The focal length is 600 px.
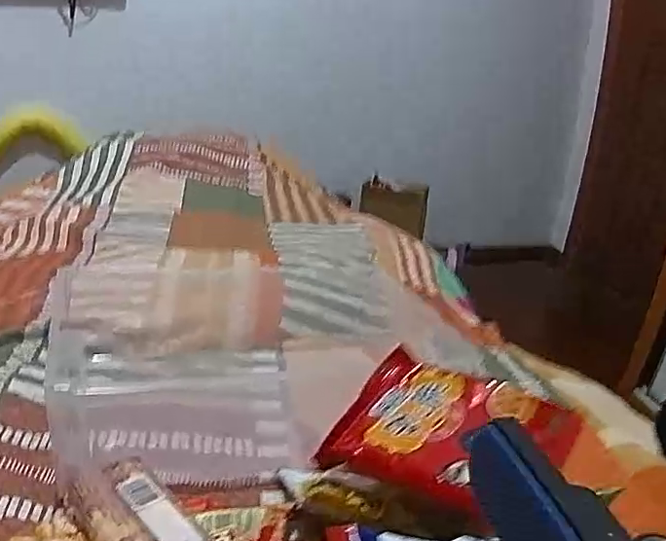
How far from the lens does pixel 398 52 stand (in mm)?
1917

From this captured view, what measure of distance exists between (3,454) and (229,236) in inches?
15.90

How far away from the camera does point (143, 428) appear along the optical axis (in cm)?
31.0

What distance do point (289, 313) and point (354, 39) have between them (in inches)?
59.20

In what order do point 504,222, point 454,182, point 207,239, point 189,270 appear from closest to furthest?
1. point 189,270
2. point 207,239
3. point 454,182
4. point 504,222

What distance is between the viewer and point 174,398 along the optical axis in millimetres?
359

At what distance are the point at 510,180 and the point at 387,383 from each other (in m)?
2.206

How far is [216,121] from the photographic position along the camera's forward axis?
1.753 metres

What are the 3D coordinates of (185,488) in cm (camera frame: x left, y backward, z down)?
(8.0, -31.6, 12.5)

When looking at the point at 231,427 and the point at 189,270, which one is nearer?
the point at 231,427

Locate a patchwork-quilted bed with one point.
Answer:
(182, 247)

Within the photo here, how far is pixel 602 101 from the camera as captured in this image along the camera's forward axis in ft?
7.450

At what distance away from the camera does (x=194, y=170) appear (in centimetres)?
82.8

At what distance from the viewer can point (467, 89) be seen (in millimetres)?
2094

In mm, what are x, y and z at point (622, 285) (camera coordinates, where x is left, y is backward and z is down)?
(-1168, -2200, 65)

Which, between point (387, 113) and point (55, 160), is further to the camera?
point (387, 113)

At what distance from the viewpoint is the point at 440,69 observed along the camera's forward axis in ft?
6.593

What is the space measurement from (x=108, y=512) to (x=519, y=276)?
2354 mm
